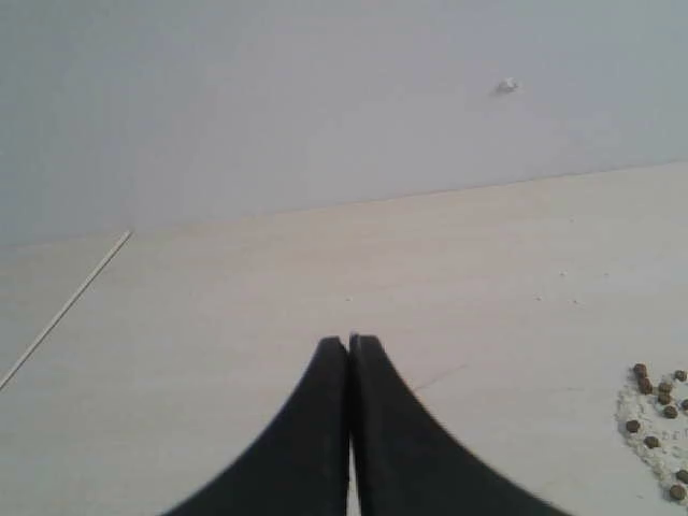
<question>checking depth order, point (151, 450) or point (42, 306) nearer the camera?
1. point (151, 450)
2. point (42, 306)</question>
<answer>1</answer>
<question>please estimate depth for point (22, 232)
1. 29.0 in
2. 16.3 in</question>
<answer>1</answer>
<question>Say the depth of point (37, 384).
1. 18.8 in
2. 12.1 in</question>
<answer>1</answer>
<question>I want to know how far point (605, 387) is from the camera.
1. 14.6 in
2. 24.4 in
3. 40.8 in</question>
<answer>1</answer>
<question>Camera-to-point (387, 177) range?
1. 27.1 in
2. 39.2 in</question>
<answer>1</answer>
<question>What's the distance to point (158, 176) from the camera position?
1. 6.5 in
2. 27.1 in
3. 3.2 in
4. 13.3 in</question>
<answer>2</answer>
